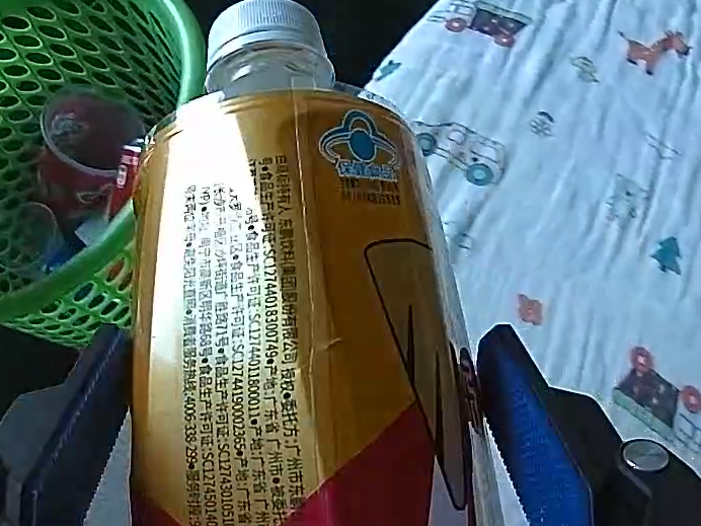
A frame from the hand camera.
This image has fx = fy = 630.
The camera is 26.4 cm above the table.
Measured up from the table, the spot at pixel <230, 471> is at 17.7 cm.
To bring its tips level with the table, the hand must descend 13.6 cm.
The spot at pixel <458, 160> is 0.0 cm above the table.
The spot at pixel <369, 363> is 17.5 cm above the table.
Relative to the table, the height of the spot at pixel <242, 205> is 18.0 cm.
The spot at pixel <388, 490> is 17.2 cm above the table.
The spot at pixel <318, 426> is 17.7 cm above the table.
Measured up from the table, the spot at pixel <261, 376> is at 17.8 cm.
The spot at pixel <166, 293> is 17.6 cm above the table.
